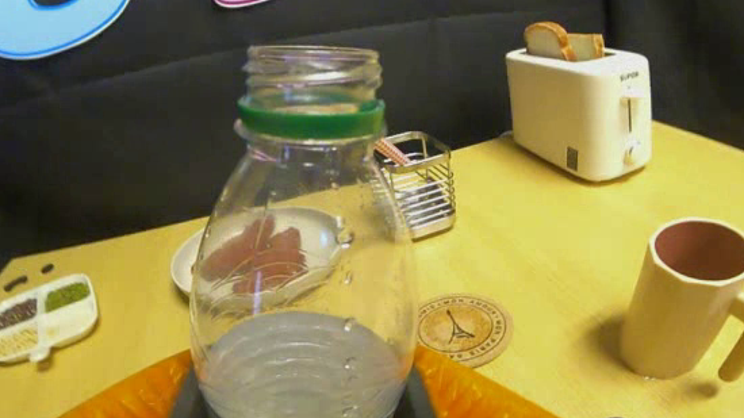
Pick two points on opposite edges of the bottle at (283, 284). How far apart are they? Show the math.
True size ~ 5.2 cm
Edges: (191, 289), (412, 279)
Apparent size = sqrt((412 - 191)**2 + (289 - 279)**2) = 221 px
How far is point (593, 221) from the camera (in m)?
0.406
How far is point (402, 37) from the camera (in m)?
0.697
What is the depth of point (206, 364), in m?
0.100
